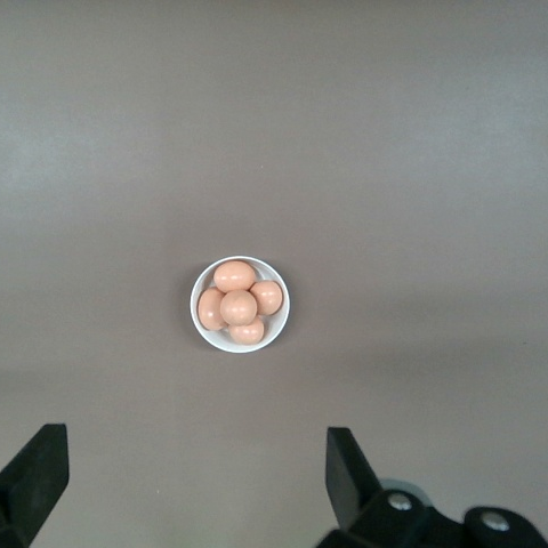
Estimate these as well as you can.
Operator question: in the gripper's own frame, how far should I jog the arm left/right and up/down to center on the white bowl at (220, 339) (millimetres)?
3 millimetres right, 64 millimetres down
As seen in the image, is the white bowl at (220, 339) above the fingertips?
Yes
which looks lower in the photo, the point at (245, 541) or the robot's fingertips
The point at (245, 541)
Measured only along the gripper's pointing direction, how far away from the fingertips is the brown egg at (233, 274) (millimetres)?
366 millimetres
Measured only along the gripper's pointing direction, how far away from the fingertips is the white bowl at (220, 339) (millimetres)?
380 millimetres
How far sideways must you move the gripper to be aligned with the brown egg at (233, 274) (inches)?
0.7 inches right
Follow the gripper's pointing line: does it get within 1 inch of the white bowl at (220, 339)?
No
